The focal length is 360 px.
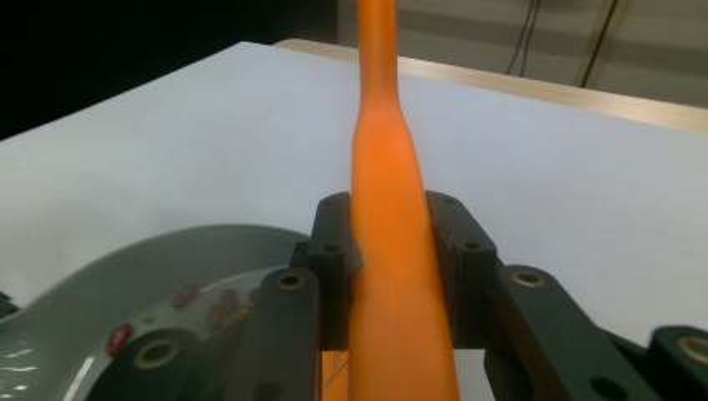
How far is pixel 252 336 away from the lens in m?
0.056

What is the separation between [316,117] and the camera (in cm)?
36.6

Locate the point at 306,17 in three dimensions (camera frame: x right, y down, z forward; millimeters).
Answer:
(-153, -597, 1185)

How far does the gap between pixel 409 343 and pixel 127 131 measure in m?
0.394

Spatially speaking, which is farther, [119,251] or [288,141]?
[288,141]

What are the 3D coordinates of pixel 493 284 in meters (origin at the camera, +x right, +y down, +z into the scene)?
(0.028, 0.017, 0.073)

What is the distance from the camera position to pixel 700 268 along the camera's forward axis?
0.207 m

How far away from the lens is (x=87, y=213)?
0.273 m

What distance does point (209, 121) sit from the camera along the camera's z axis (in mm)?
374

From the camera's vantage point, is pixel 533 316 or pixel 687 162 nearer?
pixel 533 316

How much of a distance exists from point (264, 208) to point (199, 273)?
0.070 meters

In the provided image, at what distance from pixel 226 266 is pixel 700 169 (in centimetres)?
34.9

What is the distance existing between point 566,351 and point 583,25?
1.475m

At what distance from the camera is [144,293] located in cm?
19.9

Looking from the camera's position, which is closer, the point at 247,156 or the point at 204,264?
the point at 204,264

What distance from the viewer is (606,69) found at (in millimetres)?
1230

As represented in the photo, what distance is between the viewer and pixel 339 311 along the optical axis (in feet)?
0.257
